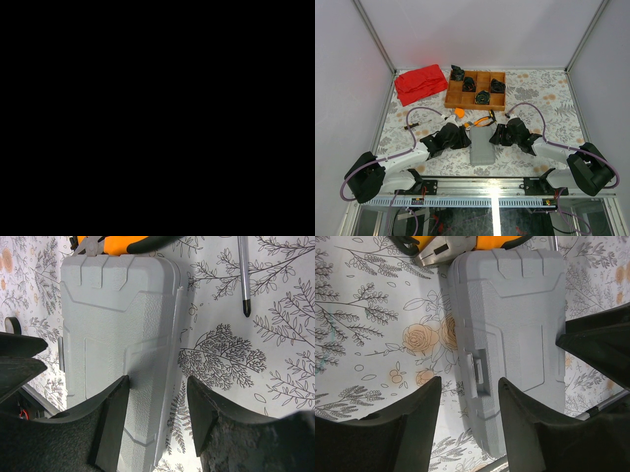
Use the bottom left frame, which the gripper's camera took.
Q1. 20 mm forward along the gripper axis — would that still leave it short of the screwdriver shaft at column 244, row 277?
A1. yep

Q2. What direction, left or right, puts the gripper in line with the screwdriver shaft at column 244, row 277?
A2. right

